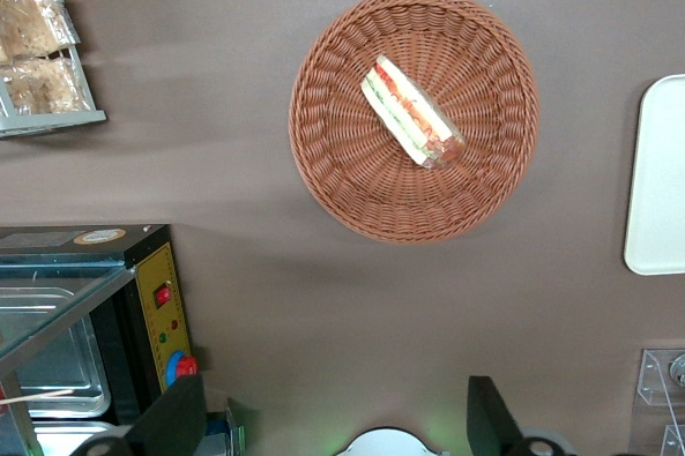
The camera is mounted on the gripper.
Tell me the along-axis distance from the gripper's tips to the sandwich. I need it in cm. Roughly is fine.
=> 35
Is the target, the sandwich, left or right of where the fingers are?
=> right
